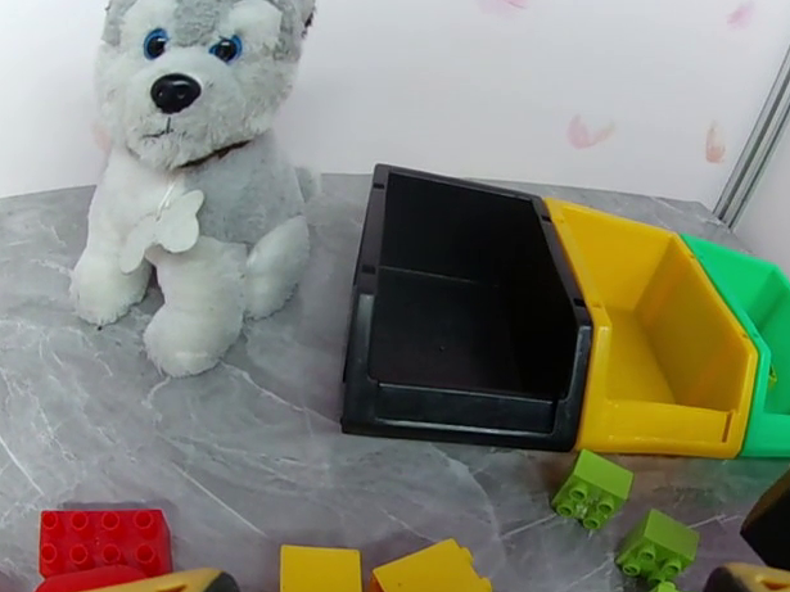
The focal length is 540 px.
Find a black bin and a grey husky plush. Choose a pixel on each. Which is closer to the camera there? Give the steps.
Black bin: at (470, 330), depth: about 36.6 cm
Grey husky plush: at (199, 197), depth: about 22.0 cm
Comparison: 22.0 < 36.6
Closer: grey husky plush
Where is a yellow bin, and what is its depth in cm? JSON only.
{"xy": [675, 360], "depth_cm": 37.6}
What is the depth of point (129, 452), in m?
0.224
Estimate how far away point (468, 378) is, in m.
0.330
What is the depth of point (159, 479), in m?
0.221
